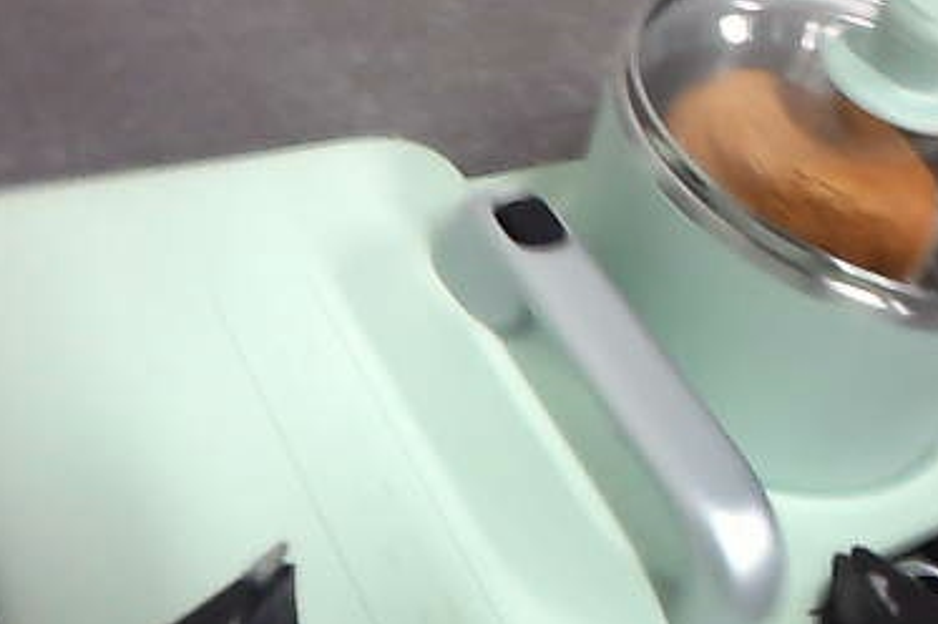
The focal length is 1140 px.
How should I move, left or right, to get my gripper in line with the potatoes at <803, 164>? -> right
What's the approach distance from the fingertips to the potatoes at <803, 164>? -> about 22.9 cm
